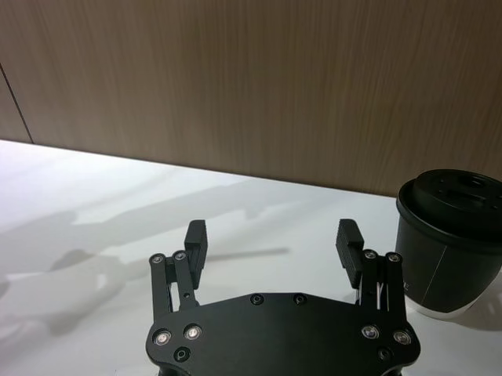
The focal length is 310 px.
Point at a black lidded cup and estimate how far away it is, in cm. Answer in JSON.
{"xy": [453, 235], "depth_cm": 20.0}
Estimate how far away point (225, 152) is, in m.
0.464
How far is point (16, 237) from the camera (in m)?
0.361
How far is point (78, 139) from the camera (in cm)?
55.5
